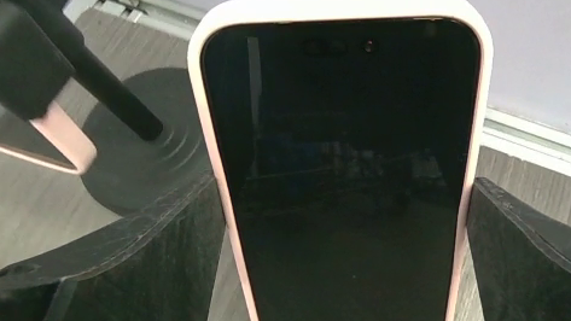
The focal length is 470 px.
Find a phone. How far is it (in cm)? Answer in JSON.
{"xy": [343, 103], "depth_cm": 12.2}
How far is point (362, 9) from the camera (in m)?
0.111
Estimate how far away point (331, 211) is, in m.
0.141
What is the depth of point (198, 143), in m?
0.314
